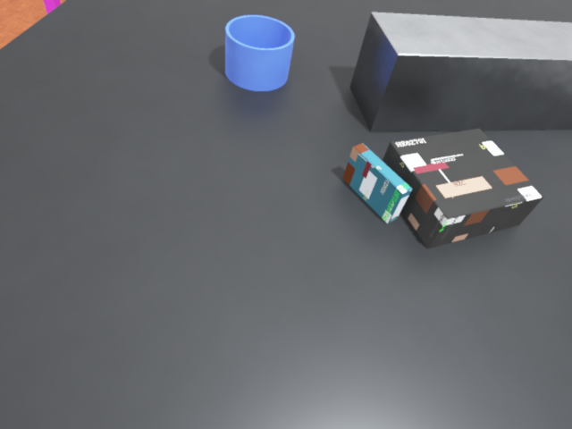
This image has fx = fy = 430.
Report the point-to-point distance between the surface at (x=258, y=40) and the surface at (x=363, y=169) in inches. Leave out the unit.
8.5
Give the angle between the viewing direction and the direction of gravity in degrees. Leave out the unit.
41
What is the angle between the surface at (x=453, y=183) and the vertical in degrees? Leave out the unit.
90
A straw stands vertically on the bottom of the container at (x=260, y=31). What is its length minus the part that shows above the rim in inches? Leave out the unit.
1.7
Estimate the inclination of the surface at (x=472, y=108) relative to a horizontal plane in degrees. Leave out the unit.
90
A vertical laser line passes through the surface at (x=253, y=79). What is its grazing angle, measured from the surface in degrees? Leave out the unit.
1
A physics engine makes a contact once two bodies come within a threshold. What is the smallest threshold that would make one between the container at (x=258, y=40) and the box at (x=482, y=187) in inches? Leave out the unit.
5.7
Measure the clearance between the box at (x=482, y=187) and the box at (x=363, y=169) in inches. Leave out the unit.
0.4
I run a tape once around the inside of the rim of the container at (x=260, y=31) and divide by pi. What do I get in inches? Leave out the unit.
2.5
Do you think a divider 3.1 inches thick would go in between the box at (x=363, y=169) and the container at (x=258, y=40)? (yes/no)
yes
